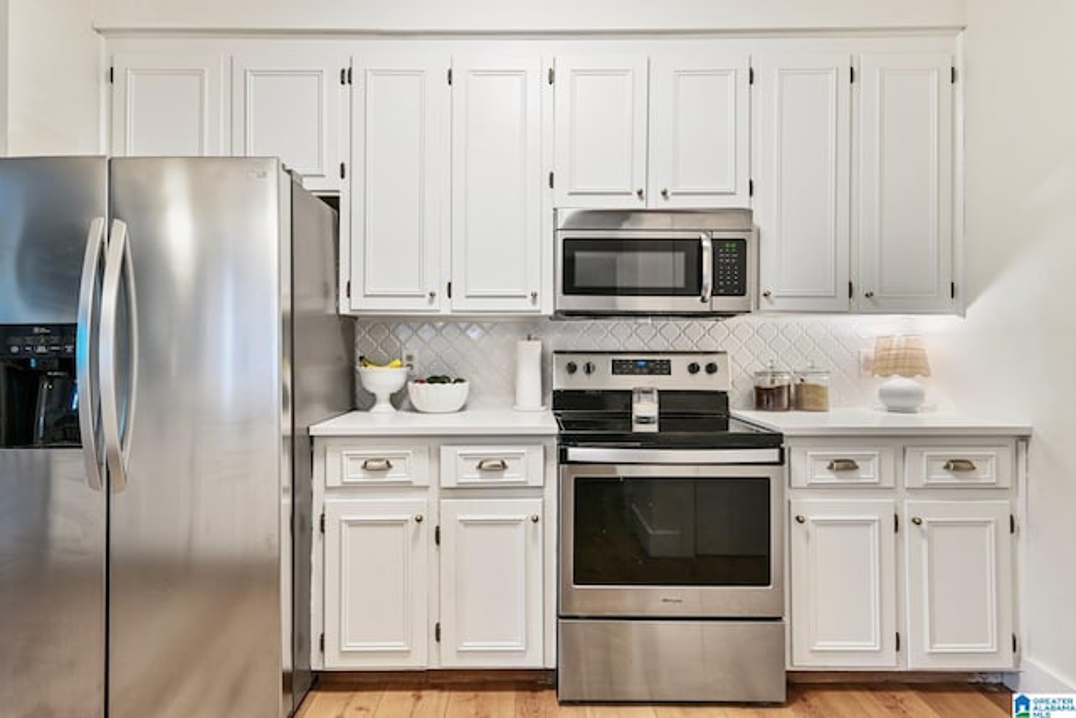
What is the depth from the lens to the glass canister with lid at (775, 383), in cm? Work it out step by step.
Edges: (771, 361), (771, 411)
Physical span across the line of sight ≈ 21.7 cm
Span in the image = 411 − 361 = 50 px
Focal length ≈ 640 px
Distance = focal length × physical span / span in the image = 640 × 21.7 / 50 = 277.8 cm
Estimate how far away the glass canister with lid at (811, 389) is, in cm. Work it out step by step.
Edges: (811, 362), (811, 412)
Physical span across the line of sight ≈ 22.0 cm
Span in the image = 412 − 362 = 50 px
Distance = focal length × physical span / span in the image = 640 × 22.0 / 50 = 281.6 cm
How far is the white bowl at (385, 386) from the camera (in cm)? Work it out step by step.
Edges: (355, 369), (408, 369)
Physical span across the line of sight ≈ 21.9 cm
Span in the image = 408 − 355 = 53 px
Distance = focal length × physical span / span in the image = 640 × 21.9 / 53 = 264.5 cm
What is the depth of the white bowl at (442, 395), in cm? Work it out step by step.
Edges: (408, 396), (469, 396)
Physical span across the line of sight ≈ 25.1 cm
Span in the image = 469 − 408 = 61 px
Distance = focal length × physical span / span in the image = 640 × 25.1 / 61 = 263.3 cm
